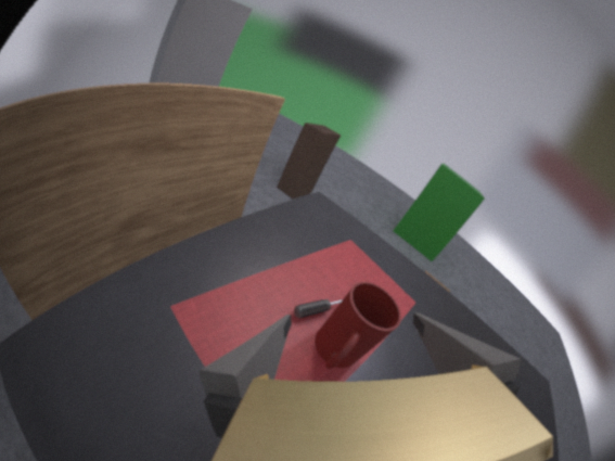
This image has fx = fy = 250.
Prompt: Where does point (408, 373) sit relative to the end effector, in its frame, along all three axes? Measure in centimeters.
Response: right: 10.9; down: 18.4; forward: 19.6

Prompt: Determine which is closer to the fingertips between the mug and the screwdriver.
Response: mug

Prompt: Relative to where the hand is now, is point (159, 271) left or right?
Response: left

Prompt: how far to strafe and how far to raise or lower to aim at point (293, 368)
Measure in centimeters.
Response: left: 7.0; down: 12.1

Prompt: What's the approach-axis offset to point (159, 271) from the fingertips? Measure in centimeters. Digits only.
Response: 13.7

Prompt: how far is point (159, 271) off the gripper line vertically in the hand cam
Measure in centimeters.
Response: up: 0.4

